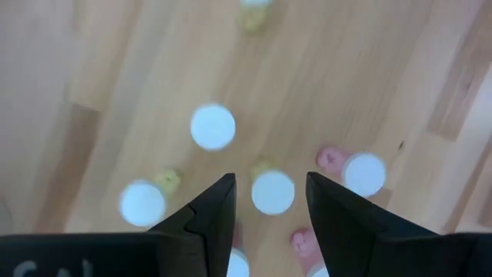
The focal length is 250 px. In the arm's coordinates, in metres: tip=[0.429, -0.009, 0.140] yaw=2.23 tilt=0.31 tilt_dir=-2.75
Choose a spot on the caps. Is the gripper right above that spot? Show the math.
Caps: pixel (273, 192)
Spot straight below the gripper: (251, 157)
Gap right in the picture ~ 0.008 m
Gap up in the picture ~ -0.015 m
Picture right, in the arm's axes = (cos(yaw), sin(yaw)) = (cos(2.23), sin(2.23)) = (-0.612, 0.790)
Picture up, in the arm's axes = (-sin(yaw), cos(yaw)) = (-0.790, -0.612)
Move = gap right * picture right + gap up * picture up = 0.008 * (-0.612, 0.790) + (-0.015) * (-0.790, -0.612) = (0.007, 0.015) m
New position = tip + move = (0.429, -0.009) + (0.007, 0.015) = (0.436, 0.006) m
Distance to move = sqrt(0.007**2 + 0.015**2) = 0.017 m
Lined up (within 0.02 m)? 0.017 < 0.02, so yes
